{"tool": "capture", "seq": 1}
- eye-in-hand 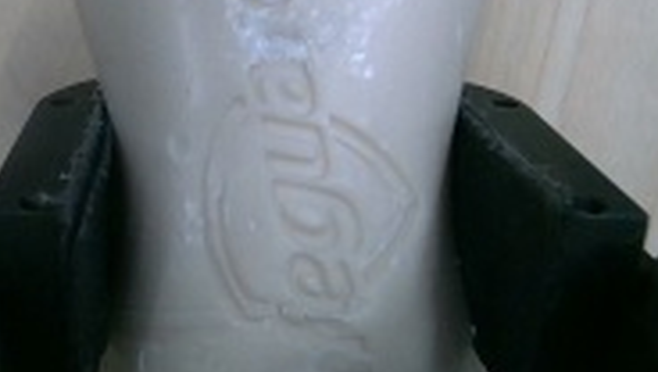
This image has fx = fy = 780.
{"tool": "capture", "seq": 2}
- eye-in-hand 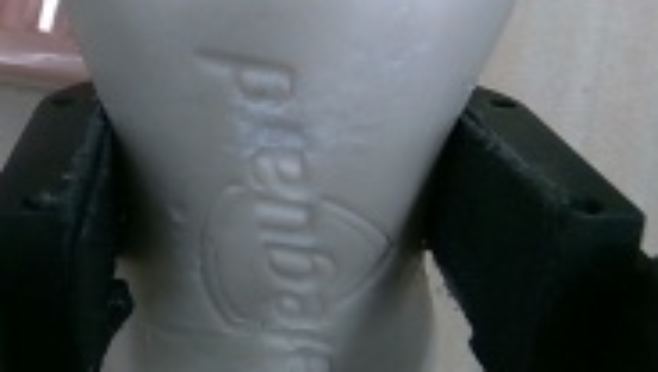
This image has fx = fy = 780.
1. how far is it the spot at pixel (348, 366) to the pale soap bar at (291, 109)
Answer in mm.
Roughly 33 mm
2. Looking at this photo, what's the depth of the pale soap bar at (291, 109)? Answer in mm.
Roughly 79 mm
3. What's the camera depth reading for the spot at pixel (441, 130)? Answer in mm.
Roughly 89 mm
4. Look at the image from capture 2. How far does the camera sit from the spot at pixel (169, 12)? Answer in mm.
Roughly 74 mm
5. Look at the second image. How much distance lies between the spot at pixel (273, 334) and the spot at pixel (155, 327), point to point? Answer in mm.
Roughly 14 mm
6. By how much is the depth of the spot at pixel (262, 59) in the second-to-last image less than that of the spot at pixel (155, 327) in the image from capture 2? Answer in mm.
20 mm
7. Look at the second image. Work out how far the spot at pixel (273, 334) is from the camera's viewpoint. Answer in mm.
Roughly 91 mm
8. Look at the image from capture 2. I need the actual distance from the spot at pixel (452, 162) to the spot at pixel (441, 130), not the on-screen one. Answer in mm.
Roughly 6 mm
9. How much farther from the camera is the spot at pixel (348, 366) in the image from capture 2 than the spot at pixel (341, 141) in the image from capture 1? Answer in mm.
21 mm
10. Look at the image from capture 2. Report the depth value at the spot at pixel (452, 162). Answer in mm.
Roughly 94 mm
